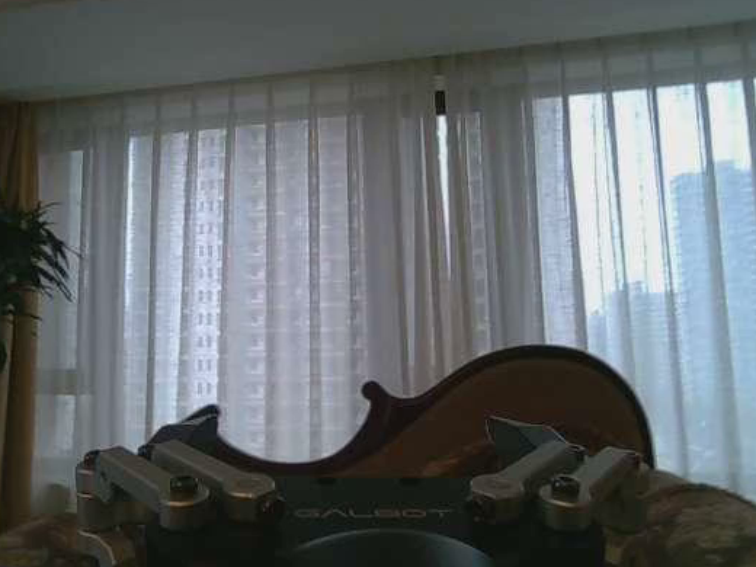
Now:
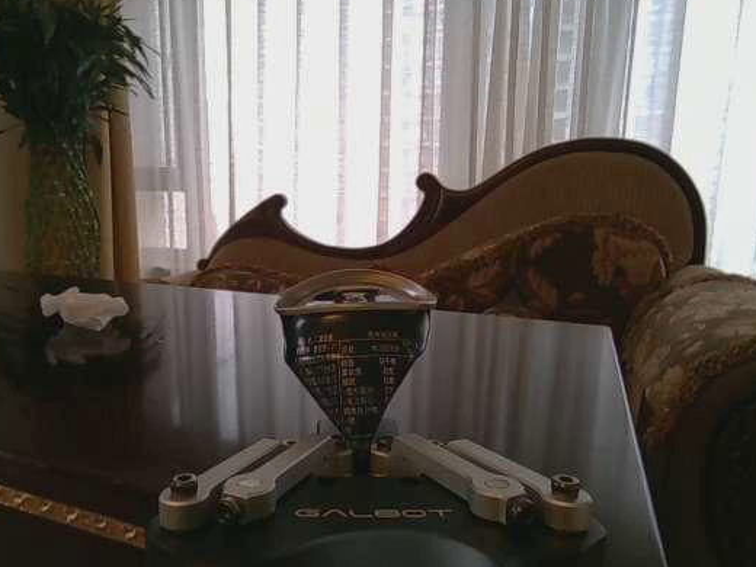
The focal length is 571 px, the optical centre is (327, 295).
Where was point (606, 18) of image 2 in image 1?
[512, 235]
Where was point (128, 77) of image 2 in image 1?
[45, 280]
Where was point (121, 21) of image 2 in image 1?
[44, 225]
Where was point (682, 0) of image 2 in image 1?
[573, 223]
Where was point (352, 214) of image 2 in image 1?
[282, 419]
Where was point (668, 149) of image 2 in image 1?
[584, 349]
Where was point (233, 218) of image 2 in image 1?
[150, 427]
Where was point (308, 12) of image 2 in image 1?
[236, 222]
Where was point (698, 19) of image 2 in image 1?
[588, 238]
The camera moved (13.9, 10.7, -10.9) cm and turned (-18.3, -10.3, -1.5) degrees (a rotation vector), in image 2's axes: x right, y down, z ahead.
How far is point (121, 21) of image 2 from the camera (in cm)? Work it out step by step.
In image 1: (44, 225)
Lens distortion: small
Corrected for the turn = (44, 225) rotated by (18.3, 10.3, 1.5) degrees = (148, 31)
Disparity in x = 148 - 121 = 27 px
Pixels from centre = 148 - 327 = -179 px
Depth = (focal length * move right - pixels from centre * move ahead) / disparity = (571 * 13.9 - (-179) * (-10.9)) / 27 = (7936.9 - 1951.1) / 27 = 5985.8 / 27 = 221.7 cm
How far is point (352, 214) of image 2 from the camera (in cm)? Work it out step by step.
In image 1: (282, 419)
Lens distortion: small
Corrected for the turn = (282, 419) rotated by (18.3, 10.3, 1.5) degrees = (385, 234)
Disparity in x = 385 - 352 = 33 px
Pixels from centre = 385 - 327 = 58 px
Depth = (focal length * move right - pixels from centre * move ahead) / disparity = (571 * 13.9 - 58 * (-10.9)) / 33 = (7936.9 - (-632.2)) / 33 = 8569.1 / 33 = 259.7 cm
